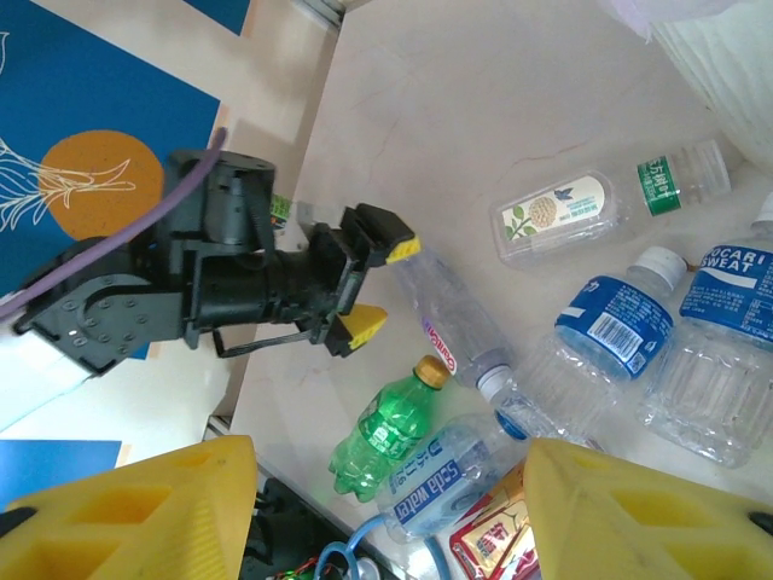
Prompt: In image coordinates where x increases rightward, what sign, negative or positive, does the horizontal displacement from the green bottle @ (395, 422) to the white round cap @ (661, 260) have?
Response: positive

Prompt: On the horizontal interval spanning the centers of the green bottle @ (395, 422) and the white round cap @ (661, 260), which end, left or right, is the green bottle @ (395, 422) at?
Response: left

